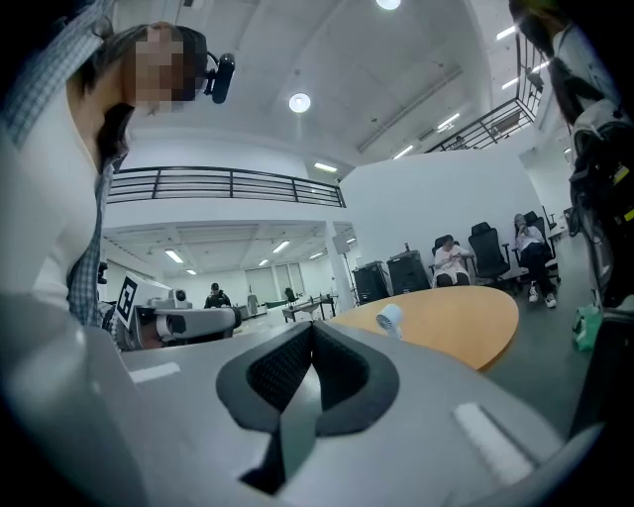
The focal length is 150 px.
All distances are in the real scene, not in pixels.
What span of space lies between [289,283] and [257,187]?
165.77 inches

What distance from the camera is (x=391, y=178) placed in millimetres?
2842

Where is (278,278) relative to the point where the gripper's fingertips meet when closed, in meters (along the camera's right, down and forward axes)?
(-1.514, 1.212, 5.794)

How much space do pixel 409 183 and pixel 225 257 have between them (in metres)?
5.23

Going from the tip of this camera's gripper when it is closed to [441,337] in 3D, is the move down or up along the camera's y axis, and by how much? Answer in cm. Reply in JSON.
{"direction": "down", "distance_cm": 24.2}

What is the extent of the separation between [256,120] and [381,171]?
3398 millimetres

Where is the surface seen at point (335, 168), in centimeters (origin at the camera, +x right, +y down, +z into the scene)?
(68.8, -286.1, 504.3)

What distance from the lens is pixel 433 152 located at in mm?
2105

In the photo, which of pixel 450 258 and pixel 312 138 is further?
pixel 312 138

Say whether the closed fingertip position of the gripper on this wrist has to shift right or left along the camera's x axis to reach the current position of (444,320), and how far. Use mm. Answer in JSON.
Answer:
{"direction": "right", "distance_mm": 515}

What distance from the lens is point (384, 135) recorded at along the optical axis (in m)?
4.50

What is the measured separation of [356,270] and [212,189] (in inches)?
125.32

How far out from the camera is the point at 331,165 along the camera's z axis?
482.7 centimetres

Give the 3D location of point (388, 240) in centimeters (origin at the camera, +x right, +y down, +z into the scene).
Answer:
(152.3, -15.7, 296.5)

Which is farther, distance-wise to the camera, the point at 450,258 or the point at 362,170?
the point at 362,170

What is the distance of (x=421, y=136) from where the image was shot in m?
4.25

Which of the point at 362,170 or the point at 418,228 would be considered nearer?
the point at 418,228

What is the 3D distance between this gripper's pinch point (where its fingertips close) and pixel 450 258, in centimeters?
268.8

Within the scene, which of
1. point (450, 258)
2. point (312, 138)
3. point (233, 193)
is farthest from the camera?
point (312, 138)

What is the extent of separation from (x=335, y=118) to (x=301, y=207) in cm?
322.6

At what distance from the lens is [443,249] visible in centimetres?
200.4

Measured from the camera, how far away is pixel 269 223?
283.0cm

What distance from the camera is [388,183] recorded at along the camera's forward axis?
2905mm

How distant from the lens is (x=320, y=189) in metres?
3.74

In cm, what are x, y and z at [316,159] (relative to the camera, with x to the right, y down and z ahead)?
(0.5, -281.6, 440.3)

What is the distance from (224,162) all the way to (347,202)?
3090mm

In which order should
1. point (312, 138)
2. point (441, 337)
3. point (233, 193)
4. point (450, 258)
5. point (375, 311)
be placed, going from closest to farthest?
1. point (441, 337)
2. point (375, 311)
3. point (450, 258)
4. point (233, 193)
5. point (312, 138)
